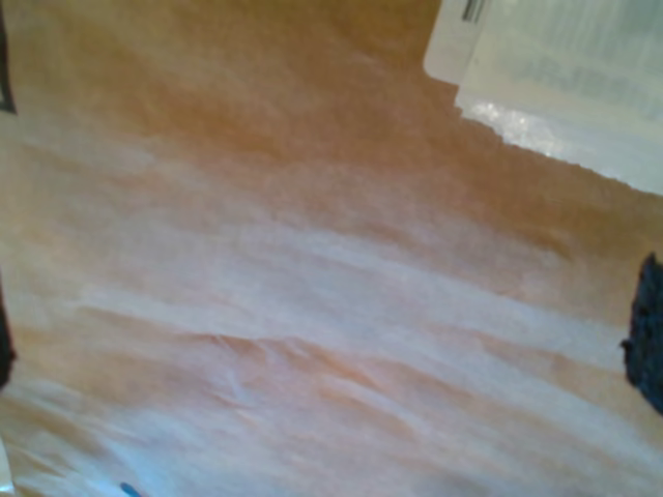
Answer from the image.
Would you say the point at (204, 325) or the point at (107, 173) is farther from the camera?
the point at (204, 325)
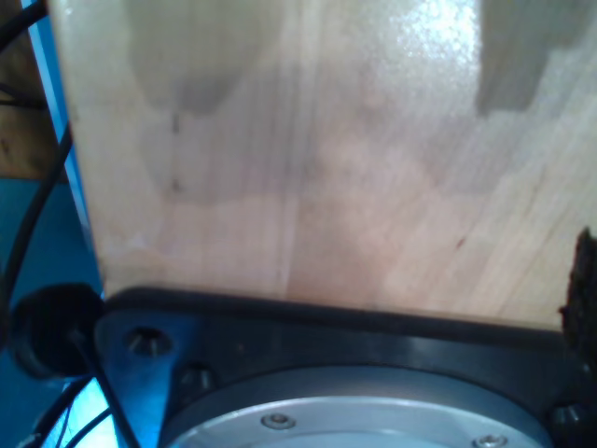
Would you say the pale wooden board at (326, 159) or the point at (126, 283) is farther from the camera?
the point at (126, 283)
